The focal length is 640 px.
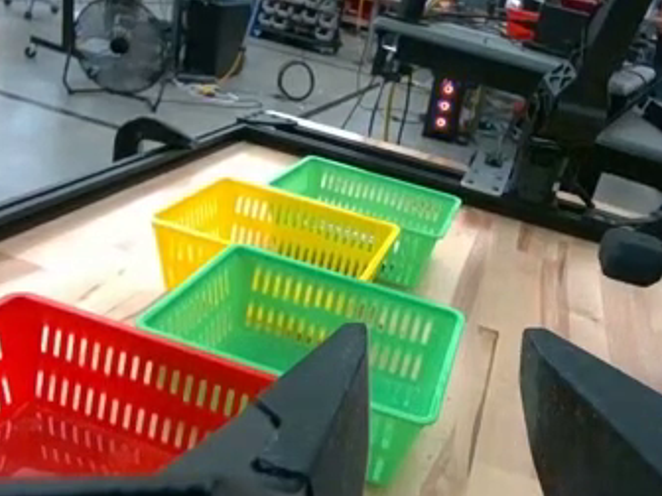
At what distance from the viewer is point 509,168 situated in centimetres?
80.8

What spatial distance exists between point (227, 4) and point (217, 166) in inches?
120.46

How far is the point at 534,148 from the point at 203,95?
119.02 inches

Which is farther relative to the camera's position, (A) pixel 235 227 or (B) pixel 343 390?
(A) pixel 235 227

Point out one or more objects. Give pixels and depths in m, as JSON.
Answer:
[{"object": "red bin", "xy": [14, 398], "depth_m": 0.333}]

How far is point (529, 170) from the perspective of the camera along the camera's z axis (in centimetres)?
72.4

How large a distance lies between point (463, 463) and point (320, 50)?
4.029m

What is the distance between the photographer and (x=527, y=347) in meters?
0.099

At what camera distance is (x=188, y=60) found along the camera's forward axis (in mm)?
3656

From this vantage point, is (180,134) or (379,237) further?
(180,134)

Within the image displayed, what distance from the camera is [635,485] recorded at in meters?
0.064

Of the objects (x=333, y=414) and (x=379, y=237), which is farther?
(x=379, y=237)

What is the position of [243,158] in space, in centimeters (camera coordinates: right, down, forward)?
(-10.3, -10.8, 78.2)

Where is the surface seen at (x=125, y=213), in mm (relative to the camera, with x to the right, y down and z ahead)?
(-178, -30, 578)

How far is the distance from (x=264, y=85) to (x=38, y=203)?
3324mm

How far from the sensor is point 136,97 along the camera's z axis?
3387mm

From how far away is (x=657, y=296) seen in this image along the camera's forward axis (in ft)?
1.999

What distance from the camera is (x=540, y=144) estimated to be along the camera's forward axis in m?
0.707
